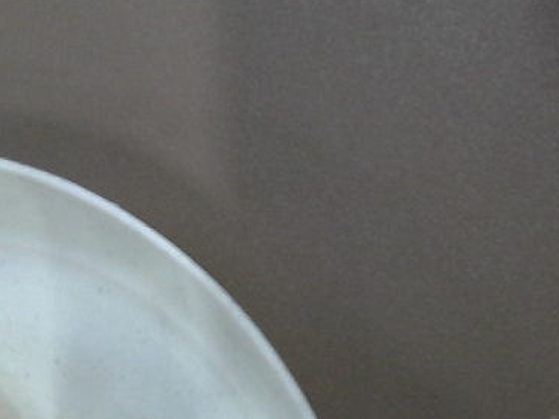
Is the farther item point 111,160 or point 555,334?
point 111,160

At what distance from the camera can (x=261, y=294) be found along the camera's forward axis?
160mm

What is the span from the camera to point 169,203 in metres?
0.167

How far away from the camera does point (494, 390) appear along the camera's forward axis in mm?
147

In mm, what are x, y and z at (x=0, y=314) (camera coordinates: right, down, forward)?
(-66, 25, 170)

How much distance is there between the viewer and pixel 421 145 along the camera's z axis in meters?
0.154

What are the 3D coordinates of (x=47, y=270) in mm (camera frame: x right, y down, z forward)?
(-54, 14, 168)

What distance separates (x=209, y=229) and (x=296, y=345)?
0.109ft

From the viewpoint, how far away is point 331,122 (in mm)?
159

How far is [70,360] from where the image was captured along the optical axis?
0.166 m

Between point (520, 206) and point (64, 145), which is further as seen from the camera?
point (64, 145)

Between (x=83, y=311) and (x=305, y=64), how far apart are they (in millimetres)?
76

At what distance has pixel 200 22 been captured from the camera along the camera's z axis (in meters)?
0.168

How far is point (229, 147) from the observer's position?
0.164 metres

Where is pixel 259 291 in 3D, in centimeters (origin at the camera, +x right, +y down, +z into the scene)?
(-0.4, 1.9, 16.1)

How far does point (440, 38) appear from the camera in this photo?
0.155m

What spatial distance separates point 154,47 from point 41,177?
40 millimetres

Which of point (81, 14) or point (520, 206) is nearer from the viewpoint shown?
point (520, 206)

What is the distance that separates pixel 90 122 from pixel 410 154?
0.076 m

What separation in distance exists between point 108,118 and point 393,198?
0.231ft

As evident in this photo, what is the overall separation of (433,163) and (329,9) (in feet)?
0.138
